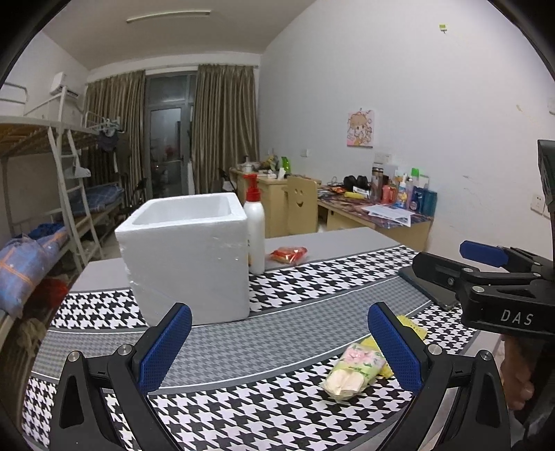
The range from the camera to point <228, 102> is 3116 mm.
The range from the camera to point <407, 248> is 575 mm.
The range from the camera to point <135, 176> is 2927 mm.
